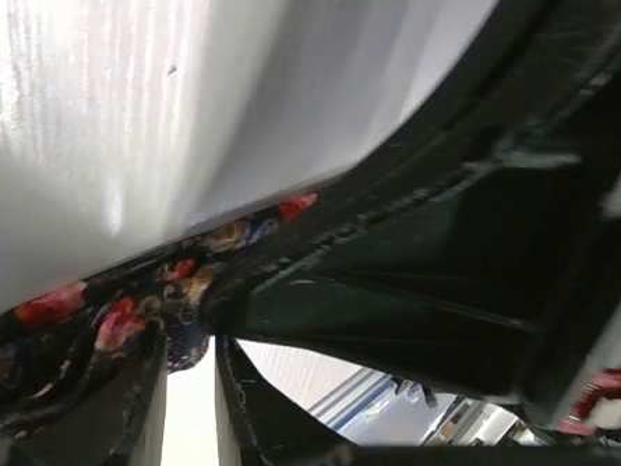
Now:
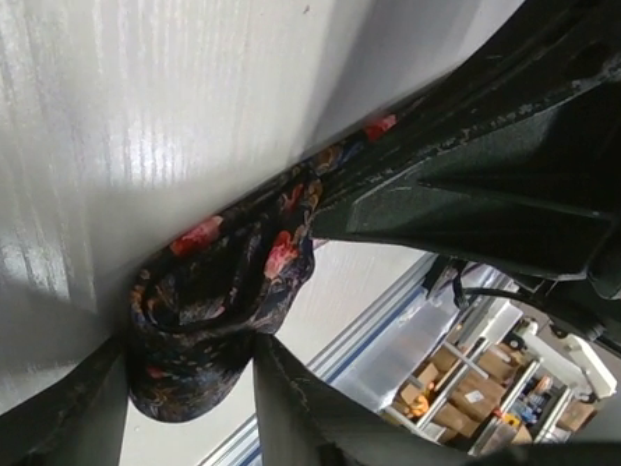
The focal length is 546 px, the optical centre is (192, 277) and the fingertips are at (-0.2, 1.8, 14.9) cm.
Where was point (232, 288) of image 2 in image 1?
[65, 360]
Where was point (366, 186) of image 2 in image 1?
[261, 276]
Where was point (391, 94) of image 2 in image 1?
[309, 172]
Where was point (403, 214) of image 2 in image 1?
[310, 312]
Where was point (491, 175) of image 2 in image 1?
[400, 272]
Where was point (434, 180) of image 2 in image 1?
[338, 274]
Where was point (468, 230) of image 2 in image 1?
[384, 338]
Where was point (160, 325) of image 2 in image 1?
out of view
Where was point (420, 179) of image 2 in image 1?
[322, 272]
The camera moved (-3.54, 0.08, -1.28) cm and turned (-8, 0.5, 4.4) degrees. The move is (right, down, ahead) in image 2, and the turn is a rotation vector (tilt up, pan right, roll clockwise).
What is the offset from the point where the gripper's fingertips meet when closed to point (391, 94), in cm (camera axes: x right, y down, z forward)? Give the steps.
Match in image 1: (309, 172)
Lens distortion: small
Corrected for the turn = (309, 172) rotated by (8, -0.5, -4.4) degrees = (297, 82)
Shift in x = 297 − 391 = -94 px
Pixels from centre = 297 − 192 = 105 px
Depth = (focal length × move right − pixels from centre × move ahead) / shift = (546 × (-3.54) − 105 × (-1.28)) / (-94) = (-1932.84 − (-134.4)) / (-94) = -1798.44 / (-94) = 19.1 cm
Right of the camera = (x − centre x) × depth / focal length = (391 − 192) × 19.1 / 546 = 7.0 cm
Down from the camera = (y − centre y) × depth / focal length = (94 − 277) × 19.1 / 546 = -6.4 cm
Offset = (right, down, depth) − fingertips = (7.0, -6.4, 19.1) − (-0.2, 1.8, 14.9) = (7.2, -8.2, 4.2) cm
If I closed now, would that point be between the fingertips? no
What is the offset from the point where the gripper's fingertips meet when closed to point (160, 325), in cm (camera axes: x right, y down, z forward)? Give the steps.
Match in image 1: out of view, so can't triangulate
Depth by eye ≈ 13.3 cm
Right of the camera = (x − centre x) × depth / focal length = (160 − 192) × 13.3 / 546 = -0.8 cm
Down from the camera = (y − centre y) × depth / focal length = (325 − 277) × 13.3 / 546 = 1.2 cm
Offset = (right, down, depth) − fingertips = (-0.8, 1.2, 13.3) − (-0.2, 1.8, 14.9) = (-0.6, -0.6, -1.6) cm
If I closed now, would that point be between the fingertips? maybe
